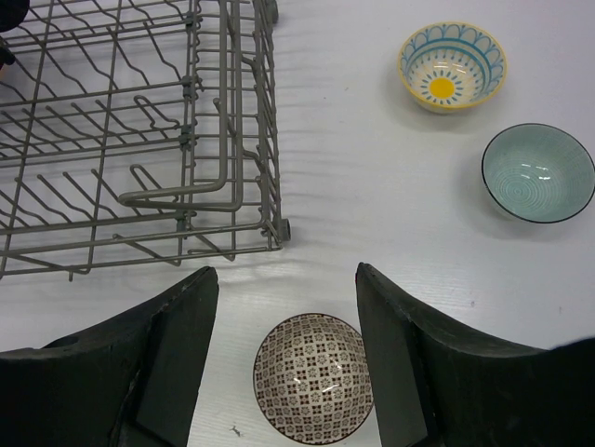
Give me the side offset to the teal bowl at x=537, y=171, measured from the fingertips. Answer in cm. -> Looks like 27.5 cm right.
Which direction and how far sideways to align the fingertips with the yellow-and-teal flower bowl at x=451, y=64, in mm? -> For the yellow-and-teal flower bowl at x=451, y=64: 202 mm right.
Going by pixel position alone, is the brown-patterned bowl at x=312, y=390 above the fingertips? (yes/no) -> No.
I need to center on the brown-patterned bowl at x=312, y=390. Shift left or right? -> I'd say right.
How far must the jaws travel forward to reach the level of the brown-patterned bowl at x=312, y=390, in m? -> The brown-patterned bowl at x=312, y=390 is 0.033 m ahead.
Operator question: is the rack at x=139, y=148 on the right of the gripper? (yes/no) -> no
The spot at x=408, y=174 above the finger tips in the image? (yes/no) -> Yes.
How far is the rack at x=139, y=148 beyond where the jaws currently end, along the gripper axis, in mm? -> Still 297 mm.
